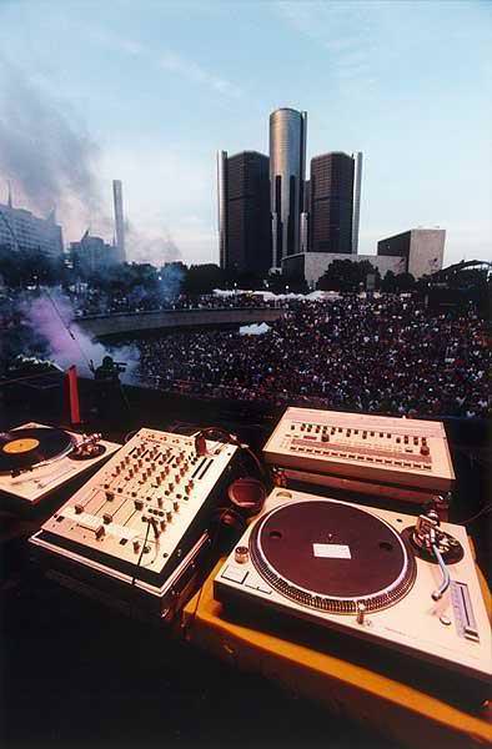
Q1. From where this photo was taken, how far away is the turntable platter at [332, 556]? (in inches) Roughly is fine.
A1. Approximately 33 inches.

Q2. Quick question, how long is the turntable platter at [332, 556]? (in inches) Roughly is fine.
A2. Probably 13 inches.

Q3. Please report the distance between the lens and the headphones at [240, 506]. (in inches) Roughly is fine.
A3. It's roughly 36 inches from the lens.

